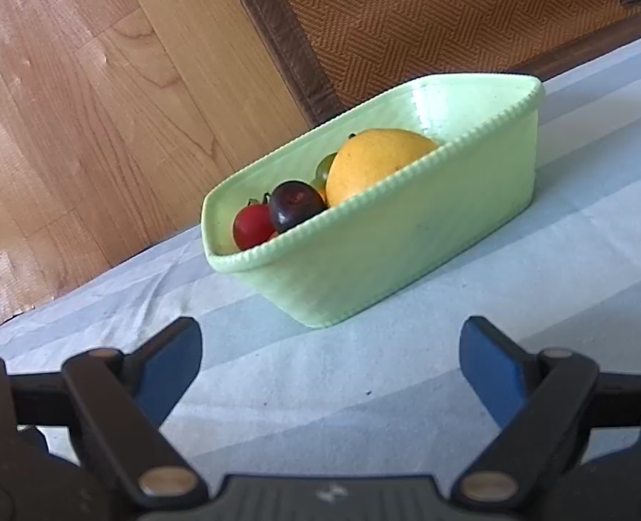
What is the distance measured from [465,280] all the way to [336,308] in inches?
2.23

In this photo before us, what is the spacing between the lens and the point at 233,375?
0.809ft

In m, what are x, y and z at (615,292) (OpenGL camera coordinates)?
(0.102, -0.013, -0.169)

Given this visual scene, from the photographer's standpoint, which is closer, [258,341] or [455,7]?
[258,341]

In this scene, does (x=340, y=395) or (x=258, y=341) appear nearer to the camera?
(x=340, y=395)

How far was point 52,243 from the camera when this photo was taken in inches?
22.60

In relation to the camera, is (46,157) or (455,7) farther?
(46,157)

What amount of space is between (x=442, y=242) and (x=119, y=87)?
1.336ft

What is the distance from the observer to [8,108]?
1.664 ft

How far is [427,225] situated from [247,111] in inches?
13.41

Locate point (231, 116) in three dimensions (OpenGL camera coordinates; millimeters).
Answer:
(-89, 141, -519)

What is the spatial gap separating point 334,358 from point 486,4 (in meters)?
0.397

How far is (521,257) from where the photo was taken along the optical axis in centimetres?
21.6

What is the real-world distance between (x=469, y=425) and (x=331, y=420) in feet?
0.176

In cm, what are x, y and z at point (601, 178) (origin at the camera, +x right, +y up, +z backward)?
(13.2, 3.6, -23.1)

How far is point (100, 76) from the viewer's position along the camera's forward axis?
49.9 cm

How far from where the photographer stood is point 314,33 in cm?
47.1

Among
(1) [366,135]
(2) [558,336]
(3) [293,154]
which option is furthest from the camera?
(3) [293,154]

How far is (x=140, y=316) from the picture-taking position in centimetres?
37.0

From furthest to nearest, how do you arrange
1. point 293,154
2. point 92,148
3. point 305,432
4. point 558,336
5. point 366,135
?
point 92,148 > point 293,154 > point 366,135 > point 305,432 > point 558,336

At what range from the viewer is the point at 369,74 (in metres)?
0.491

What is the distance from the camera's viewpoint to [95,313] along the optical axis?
0.433 metres

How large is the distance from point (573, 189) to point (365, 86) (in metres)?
0.301
